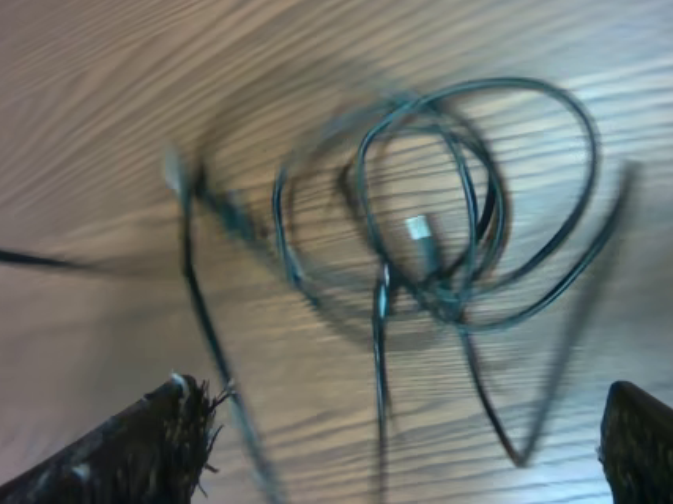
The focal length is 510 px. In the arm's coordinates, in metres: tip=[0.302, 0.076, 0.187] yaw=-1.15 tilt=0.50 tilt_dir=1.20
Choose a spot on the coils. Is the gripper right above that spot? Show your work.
Coils: pixel (434, 207)
Where the gripper would land: (543, 256)
Offset right in the picture ≈ -0.064 m
Offset up in the picture ≈ 0.024 m
Picture right, in the arm's axes = (cos(yaw), sin(yaw)) = (cos(-1.15), sin(-1.15)) = (0.408, -0.913)
Picture up, in the arm's axes = (-sin(yaw), cos(yaw)) = (0.913, 0.408)
Move = offset right × picture right + offset up × picture up = -0.064 × (0.408, -0.913) + 0.024 × (0.913, 0.408) = (-0.004, 0.068) m
New position = tip + move = (0.302, 0.076) + (-0.004, 0.068) = (0.298, 0.144) m
Length of the move = √((-0.004)² + 0.068²) = 0.068 m
Lined up (within 0.02 m)? 0.068 ≥ 0.02, so no
